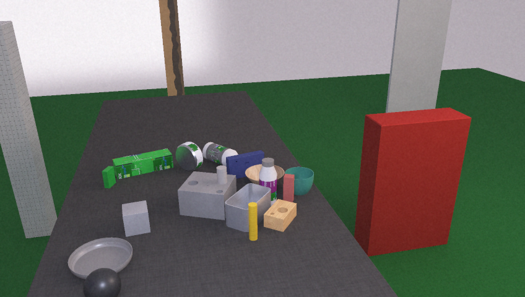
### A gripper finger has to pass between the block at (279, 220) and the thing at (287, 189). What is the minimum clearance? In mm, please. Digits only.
46

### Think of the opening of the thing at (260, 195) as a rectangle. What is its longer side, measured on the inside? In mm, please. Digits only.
114

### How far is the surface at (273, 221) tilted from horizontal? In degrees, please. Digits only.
90

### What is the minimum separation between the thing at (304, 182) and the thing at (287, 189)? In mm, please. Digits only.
10

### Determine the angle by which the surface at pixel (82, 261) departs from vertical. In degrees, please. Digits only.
90

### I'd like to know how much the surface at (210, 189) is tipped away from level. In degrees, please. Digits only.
0

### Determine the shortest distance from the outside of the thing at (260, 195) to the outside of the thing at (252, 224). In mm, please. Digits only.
18

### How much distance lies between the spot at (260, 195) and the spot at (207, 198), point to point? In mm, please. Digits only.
140

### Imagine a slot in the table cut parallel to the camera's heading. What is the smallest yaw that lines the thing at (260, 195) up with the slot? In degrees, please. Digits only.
29

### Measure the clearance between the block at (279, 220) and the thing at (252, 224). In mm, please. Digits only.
42

